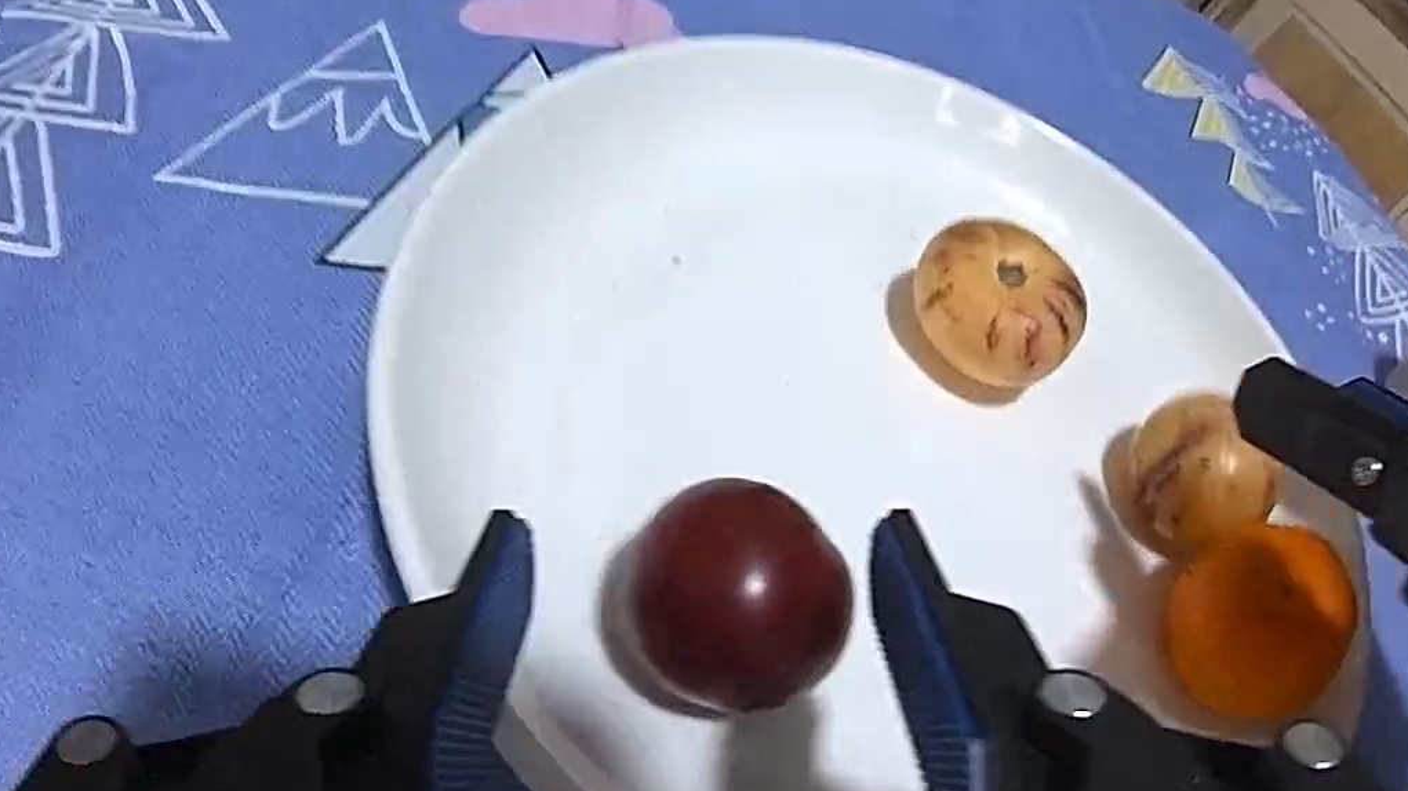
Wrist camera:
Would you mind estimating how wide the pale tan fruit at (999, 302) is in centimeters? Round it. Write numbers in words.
Four centimetres
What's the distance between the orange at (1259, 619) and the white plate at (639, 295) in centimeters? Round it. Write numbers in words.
Sixteen centimetres
